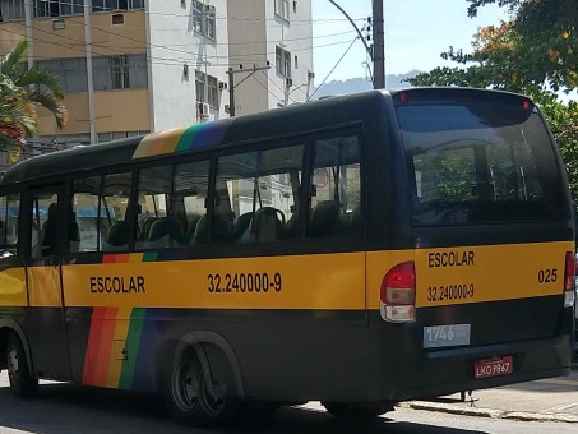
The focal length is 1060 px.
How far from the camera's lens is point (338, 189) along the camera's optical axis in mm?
8573

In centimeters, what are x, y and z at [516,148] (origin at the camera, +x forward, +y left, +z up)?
(908, -194, 58)

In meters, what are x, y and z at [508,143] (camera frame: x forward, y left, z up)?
(9.06, -1.87, 0.62)

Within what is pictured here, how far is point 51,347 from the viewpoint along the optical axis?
12144 millimetres

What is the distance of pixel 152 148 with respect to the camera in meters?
10.7

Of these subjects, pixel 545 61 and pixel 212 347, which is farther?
pixel 545 61

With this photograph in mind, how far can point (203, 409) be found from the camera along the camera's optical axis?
10098 mm

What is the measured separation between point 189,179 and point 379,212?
257 cm

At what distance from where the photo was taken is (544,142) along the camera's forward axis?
933 centimetres

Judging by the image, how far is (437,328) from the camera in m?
8.36

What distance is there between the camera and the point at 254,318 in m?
9.24

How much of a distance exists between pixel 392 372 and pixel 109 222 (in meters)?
4.16

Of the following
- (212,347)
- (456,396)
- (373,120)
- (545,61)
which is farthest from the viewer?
(545,61)

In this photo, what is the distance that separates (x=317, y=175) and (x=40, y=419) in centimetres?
451

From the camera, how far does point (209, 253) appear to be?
9.74m

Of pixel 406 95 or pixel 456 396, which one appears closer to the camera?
pixel 406 95

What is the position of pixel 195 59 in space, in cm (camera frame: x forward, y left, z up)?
(4480, 391, 660)

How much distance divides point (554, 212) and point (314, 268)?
224cm

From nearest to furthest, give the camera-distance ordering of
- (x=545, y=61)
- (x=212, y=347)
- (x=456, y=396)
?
(x=212, y=347)
(x=456, y=396)
(x=545, y=61)

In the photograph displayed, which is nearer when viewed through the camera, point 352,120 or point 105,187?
point 352,120

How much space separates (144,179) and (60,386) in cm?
463

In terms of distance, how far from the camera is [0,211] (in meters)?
13.3

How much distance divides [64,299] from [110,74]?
101ft
